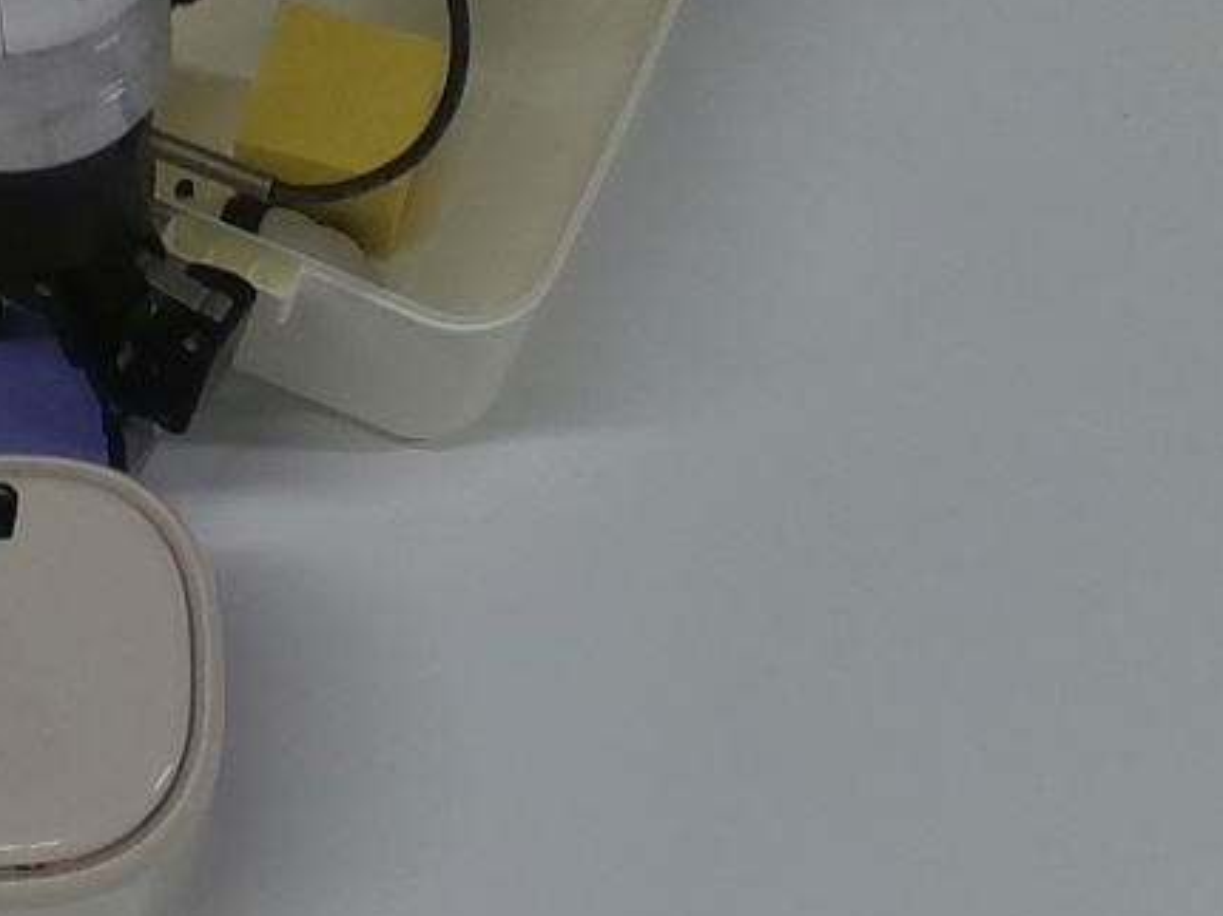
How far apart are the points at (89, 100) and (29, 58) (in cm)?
2.8
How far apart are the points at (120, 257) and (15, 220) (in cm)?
4.4
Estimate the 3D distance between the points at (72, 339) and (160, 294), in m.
0.04
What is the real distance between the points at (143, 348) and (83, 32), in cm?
18.0
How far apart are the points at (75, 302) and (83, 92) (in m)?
0.12
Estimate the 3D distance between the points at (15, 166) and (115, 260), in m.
0.07
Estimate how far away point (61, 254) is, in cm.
72.2
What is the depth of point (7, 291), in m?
0.78
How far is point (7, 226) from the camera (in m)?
0.71
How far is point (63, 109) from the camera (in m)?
0.66
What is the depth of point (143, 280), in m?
0.75
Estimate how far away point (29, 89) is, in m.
0.65
